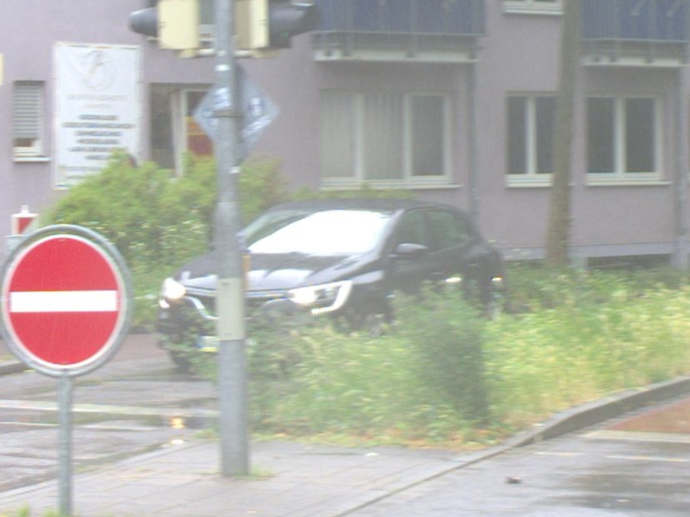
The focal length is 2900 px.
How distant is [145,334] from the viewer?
42.4 feet

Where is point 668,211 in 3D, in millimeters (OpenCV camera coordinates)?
(5236, -759, 47071)

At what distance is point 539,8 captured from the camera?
45.0 meters

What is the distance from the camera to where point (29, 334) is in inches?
515

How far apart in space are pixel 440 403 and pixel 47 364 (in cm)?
564

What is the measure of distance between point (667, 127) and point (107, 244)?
117ft

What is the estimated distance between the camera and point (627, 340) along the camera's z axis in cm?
2217

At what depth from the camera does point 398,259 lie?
1299 centimetres

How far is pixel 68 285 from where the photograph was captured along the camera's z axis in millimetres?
12987

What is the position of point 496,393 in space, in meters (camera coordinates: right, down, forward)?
(0.94, 0.83, 17.96)

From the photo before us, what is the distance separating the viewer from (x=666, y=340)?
22243 millimetres

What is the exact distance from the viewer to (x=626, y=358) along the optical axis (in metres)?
20.5

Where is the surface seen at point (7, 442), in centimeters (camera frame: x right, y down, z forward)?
(-151, 82, 1296)

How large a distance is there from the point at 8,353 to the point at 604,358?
8.00 metres

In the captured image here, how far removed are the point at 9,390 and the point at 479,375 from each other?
5.53 metres

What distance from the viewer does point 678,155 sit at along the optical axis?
47392 millimetres
